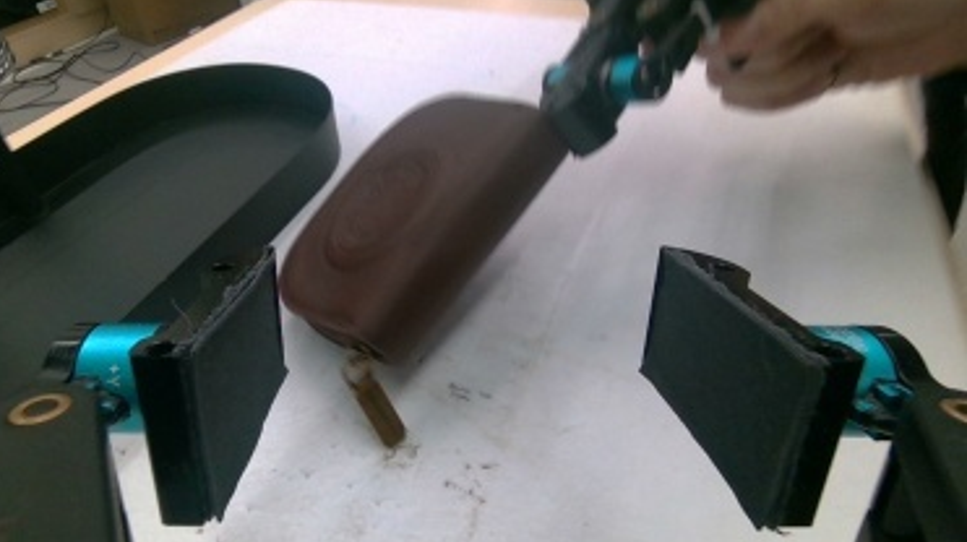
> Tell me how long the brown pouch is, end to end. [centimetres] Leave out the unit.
11.2
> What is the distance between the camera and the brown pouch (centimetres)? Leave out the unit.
20.7
